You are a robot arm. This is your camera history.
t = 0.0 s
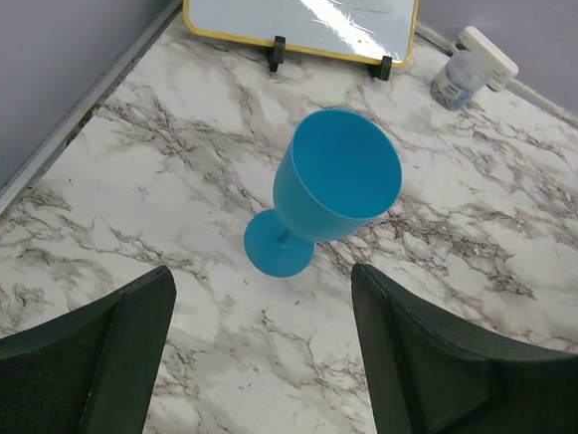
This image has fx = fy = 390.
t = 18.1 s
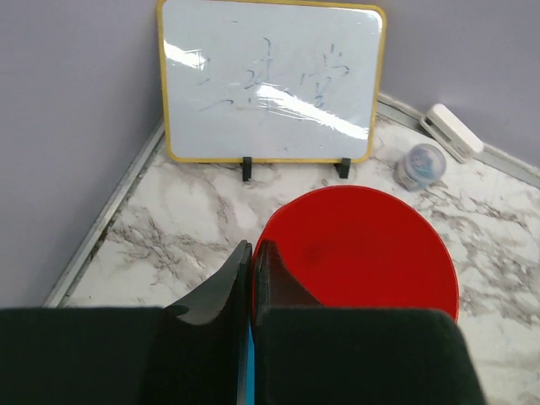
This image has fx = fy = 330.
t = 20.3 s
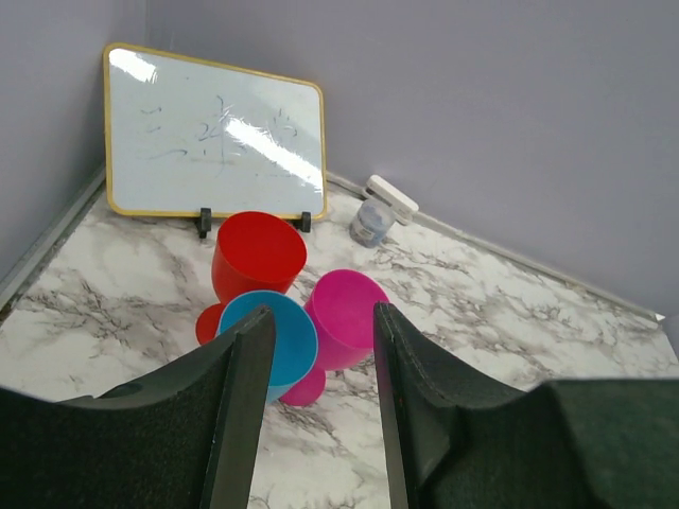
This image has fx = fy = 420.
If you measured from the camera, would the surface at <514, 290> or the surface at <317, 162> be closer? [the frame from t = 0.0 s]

the surface at <317, 162>

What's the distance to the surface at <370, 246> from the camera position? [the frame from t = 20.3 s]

about 679 mm

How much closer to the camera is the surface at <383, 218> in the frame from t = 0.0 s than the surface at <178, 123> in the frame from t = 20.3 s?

83 mm

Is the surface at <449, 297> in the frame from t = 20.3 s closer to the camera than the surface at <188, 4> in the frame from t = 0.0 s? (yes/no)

no

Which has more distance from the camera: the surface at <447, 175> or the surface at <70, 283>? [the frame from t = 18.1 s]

the surface at <447, 175>

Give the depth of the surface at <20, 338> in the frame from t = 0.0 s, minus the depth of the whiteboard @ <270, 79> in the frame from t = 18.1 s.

-370 mm

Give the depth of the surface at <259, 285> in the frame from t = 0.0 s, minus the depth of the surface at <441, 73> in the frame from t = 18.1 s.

-104 mm

